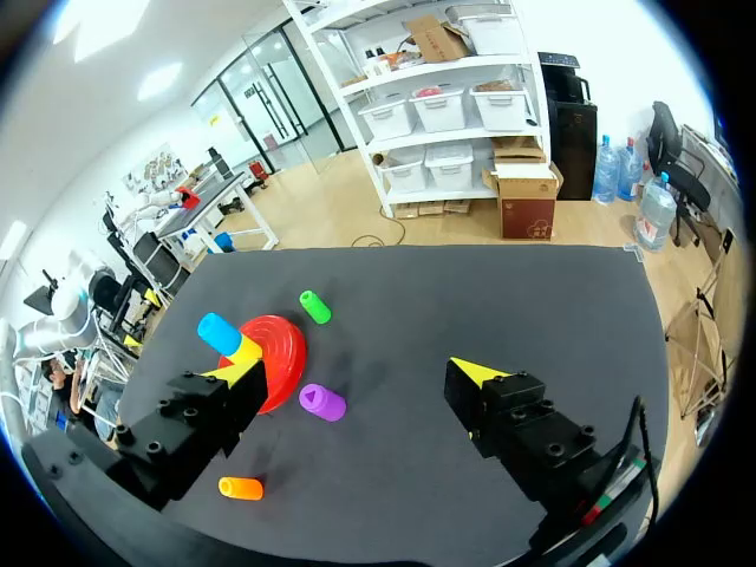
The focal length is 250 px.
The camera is twenty-eight centimetres above the work surface.
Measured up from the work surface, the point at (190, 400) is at twenty-four centimetres.
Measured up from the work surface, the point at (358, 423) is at zero centimetres.
